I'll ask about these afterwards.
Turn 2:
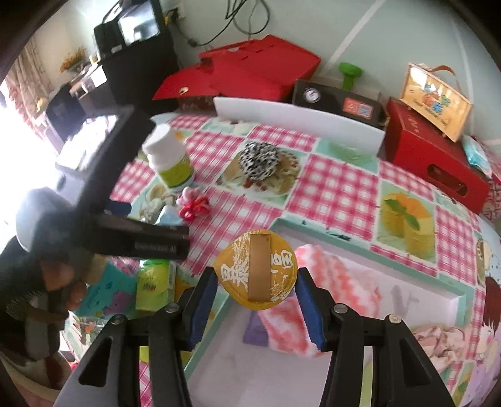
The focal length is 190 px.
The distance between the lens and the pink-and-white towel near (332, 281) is 5.8 in.
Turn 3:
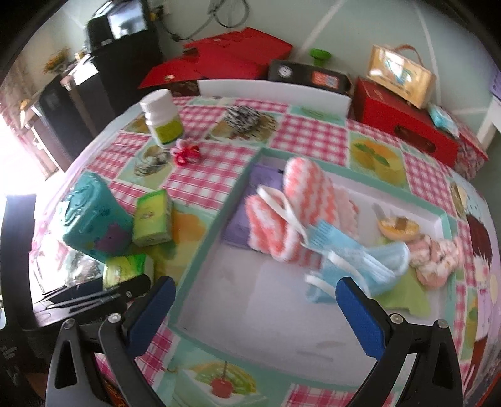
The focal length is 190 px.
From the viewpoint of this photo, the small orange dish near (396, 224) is 6.7 in away.
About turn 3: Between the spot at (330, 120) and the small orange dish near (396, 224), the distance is 9.7 in.
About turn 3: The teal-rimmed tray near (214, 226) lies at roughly 7.2 in from the camera.
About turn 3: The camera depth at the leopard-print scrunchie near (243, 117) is 10.5 in.
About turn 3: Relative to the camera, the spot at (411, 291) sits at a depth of 5.4 in.
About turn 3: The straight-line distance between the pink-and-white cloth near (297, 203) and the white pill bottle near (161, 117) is 9.7 in.
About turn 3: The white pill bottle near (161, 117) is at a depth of 9.6 in.
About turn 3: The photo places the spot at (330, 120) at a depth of 12.5 in.
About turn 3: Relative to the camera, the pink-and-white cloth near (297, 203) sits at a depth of 6.3 in.
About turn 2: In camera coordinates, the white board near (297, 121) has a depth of 14.1 in.
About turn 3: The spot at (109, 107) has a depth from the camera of 18.8 in.
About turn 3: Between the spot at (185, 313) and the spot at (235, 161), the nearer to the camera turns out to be the spot at (185, 313).
